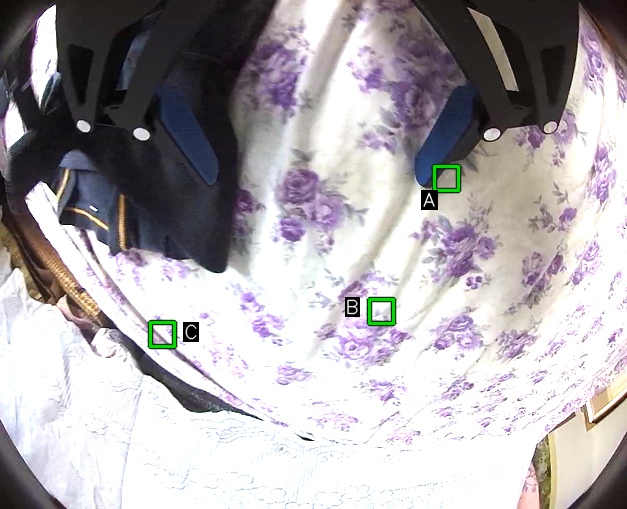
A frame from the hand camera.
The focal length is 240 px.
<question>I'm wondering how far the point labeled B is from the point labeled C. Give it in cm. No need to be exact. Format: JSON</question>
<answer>{"result_cm": 27}</answer>
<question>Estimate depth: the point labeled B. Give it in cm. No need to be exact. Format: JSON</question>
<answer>{"result_cm": 15}</answer>
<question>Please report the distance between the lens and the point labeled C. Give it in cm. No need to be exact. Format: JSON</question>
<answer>{"result_cm": 25}</answer>
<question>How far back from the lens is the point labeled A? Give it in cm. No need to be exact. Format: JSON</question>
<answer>{"result_cm": 10}</answer>
